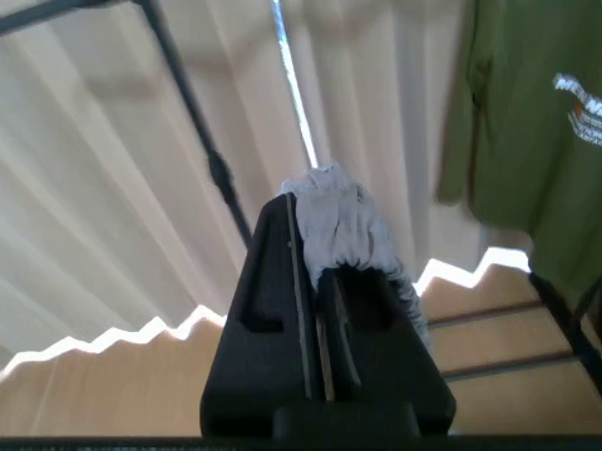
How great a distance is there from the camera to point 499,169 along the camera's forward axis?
820mm

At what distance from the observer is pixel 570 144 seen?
686 millimetres

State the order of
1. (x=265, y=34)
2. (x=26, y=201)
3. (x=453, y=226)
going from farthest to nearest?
1. (x=453, y=226)
2. (x=26, y=201)
3. (x=265, y=34)

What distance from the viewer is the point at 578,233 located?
77.0cm

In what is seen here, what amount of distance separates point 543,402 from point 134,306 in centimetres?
120.7

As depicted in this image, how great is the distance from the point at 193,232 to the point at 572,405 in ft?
3.444

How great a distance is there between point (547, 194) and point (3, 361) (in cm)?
180.9

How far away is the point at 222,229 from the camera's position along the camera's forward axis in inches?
42.82

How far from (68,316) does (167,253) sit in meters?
0.479

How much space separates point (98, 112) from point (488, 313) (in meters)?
1.165

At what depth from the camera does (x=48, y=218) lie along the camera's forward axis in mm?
980

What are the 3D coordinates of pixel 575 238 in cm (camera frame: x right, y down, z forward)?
(49.5, 2.4, 78.3)

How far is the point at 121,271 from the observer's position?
118.3cm

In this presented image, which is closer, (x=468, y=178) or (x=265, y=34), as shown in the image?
(x=265, y=34)

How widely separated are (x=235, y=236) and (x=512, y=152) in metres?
0.667

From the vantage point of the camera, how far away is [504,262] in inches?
52.27

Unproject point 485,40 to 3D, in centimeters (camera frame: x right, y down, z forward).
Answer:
(28.7, -28.9, 66.3)

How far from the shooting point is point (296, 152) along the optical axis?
0.911m

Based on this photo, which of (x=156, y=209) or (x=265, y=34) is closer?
(x=265, y=34)

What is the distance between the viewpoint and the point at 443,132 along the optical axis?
94.3 centimetres

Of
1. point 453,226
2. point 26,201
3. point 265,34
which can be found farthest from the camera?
point 453,226

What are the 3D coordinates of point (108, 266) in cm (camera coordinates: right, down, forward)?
(-56.1, 11.8, 115.3)

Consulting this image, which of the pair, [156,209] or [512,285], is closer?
[156,209]
